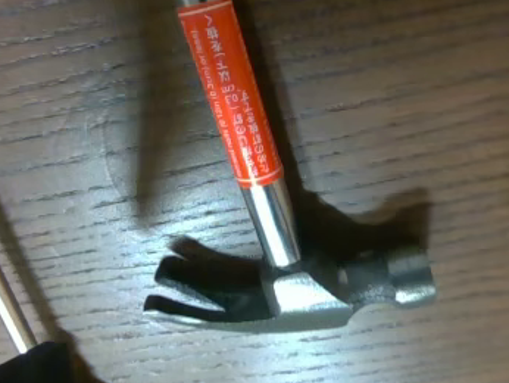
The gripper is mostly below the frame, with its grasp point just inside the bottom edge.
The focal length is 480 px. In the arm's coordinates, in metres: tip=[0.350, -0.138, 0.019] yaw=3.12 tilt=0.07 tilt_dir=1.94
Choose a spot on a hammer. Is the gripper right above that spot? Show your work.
Hammer: pixel (303, 293)
Where the gripper would land: (295, 319)
Offset right in the picture ≈ 0.002 m
Offset up in the picture ≈ 0.008 m
Picture right, in the arm's axes = (cos(yaw), sin(yaw)) = (cos(3.12), sin(3.12)) = (-1.000, 0.022)
Picture up, in the arm's axes = (-sin(yaw), cos(yaw)) = (-0.022, -1.000)
Move = offset right × picture right + offset up × picture up = 0.002 × (-1.000, 0.022) + 0.008 × (-0.022, -1.000) = (-0.002, -0.008) m
New position = tip + move = (0.350, -0.138) + (-0.002, -0.008) = (0.348, -0.146) m
Distance to move = √((-0.002)² + (-0.008)²) = 0.008 m
Lined up (within 0.02 m)? 0.008 < 0.02, so yes
